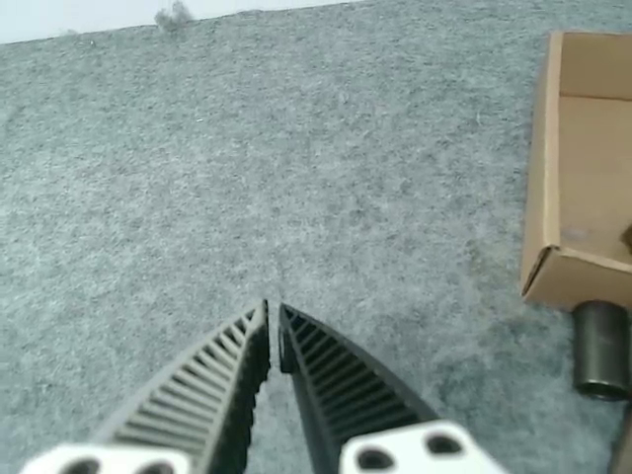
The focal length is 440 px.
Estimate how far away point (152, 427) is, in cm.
8.1
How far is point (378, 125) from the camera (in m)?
0.245
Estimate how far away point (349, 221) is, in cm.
21.1
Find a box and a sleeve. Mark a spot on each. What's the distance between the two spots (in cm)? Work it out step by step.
Box: pixel (553, 197), depth: about 17.1 cm
Sleeve: pixel (602, 348), depth: about 16.3 cm
Gap across the image: about 5.7 cm
Depth gap = 17.1 - 16.3 = 0.8 cm
Total distance = sqrt(gap across the image^2 + depth gap^2) = sqrt(5.7^2 + 0.8^2) = 5.8 cm
